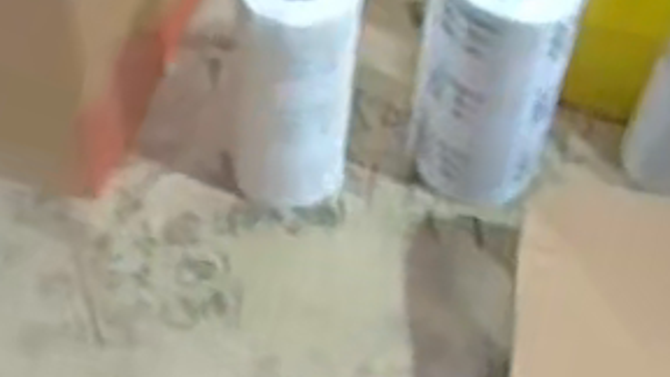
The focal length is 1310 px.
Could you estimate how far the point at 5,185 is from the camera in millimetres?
474

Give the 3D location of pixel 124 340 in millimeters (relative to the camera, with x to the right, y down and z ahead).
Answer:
(-70, 51, 437)

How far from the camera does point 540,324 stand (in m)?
0.414

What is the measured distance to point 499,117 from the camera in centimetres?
44.2

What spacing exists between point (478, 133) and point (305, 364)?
97mm

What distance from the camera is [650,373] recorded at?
0.417 metres

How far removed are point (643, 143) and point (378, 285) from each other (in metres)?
0.109

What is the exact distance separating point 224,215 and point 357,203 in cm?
4.9

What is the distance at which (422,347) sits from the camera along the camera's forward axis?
0.442m

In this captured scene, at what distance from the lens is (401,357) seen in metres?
0.440

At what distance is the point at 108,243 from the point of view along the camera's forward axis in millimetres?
457

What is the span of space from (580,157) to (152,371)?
0.610 ft

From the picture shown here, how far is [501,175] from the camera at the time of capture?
1.526 feet

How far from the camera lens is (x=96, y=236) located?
458 millimetres

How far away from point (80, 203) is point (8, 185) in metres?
0.030

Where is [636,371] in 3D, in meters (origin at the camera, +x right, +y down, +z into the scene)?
(0.092, 0.056, 0.417)

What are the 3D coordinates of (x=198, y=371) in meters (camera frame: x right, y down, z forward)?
(-0.045, 0.060, 0.433)
